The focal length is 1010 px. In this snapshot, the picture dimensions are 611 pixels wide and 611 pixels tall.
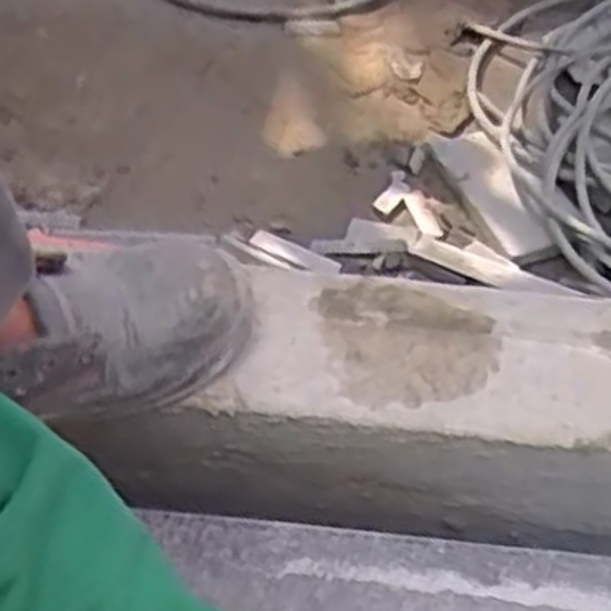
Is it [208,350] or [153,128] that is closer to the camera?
[208,350]

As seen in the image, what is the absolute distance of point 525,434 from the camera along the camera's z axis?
571 millimetres

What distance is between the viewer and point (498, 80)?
42.67 inches

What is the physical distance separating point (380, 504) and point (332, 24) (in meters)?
0.659

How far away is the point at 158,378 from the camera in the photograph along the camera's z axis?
57.0 cm

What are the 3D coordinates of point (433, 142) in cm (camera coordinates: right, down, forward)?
(12.6, -15.9, 99.1)

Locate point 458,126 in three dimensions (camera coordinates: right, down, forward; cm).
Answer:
(15.5, -18.0, 101.9)

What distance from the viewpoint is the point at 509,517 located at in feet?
2.082

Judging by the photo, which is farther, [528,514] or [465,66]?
[465,66]

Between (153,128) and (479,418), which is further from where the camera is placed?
(153,128)

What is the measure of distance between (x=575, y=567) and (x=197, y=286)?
0.257 metres

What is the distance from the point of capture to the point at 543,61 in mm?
1057

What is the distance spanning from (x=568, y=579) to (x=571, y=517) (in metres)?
0.101

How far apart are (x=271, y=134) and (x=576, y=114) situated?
30.3 cm

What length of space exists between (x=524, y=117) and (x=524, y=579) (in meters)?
0.583

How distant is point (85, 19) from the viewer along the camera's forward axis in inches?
46.63

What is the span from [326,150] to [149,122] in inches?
7.14

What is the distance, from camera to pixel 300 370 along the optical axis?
606 mm

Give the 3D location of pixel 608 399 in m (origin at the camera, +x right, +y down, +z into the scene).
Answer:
(0.177, 0.055, 0.582)

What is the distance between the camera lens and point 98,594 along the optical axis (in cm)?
31.0

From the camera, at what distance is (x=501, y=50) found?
1.096 m
